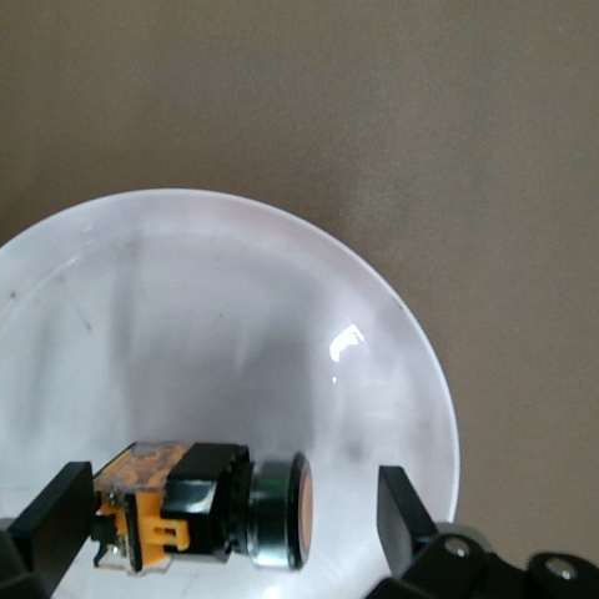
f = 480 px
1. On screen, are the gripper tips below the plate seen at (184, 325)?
Yes.
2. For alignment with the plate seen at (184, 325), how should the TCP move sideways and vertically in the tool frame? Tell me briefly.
Roughly 0.020 m to the left and 0.050 m up.
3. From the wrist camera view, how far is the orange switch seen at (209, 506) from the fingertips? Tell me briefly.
About 0.025 m straight-line.
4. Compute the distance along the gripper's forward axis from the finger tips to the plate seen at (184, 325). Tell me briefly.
0.014 m.
